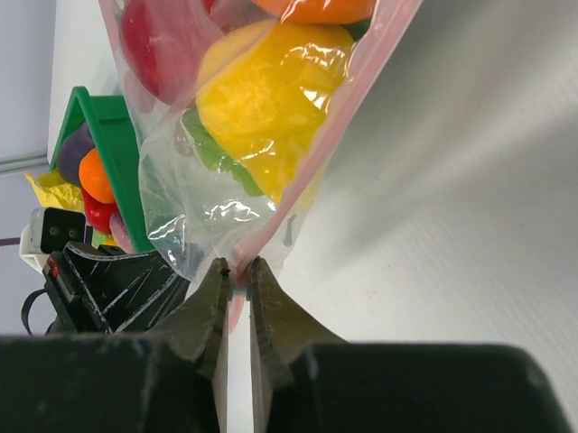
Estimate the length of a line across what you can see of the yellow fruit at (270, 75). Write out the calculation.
Actual size ≈ 5.7 cm
Edge pixels: (229, 154), (298, 24)
Size in the image = √((298 − 229)² + (154 − 24)²) = 147 px
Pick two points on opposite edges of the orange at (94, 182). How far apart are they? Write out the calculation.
Actual size ≈ 5.9 cm
Edge pixels: (85, 156), (102, 202)
Size in the image = √((102 − 85)² + (202 − 156)²) = 49 px
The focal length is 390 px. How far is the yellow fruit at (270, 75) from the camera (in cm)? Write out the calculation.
Distance = focal length × actual size ÷ size in the image = 390 × 5.7 ÷ 147 = 15.1 cm
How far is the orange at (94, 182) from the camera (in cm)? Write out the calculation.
Distance = focal length × actual size ÷ size in the image = 390 × 5.9 ÷ 49 = 47.0 cm
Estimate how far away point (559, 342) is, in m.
0.19
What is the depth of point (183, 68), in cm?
18.0
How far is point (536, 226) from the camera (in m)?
0.18
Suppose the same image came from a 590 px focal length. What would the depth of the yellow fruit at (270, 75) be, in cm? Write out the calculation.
Distance = focal length × actual size ÷ size in the image = 590 × 5.7 ÷ 147 = 22.9 cm
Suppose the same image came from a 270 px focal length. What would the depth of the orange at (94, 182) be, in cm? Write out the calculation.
Distance = focal length × actual size ÷ size in the image = 270 × 5.9 ÷ 49 = 32.5 cm
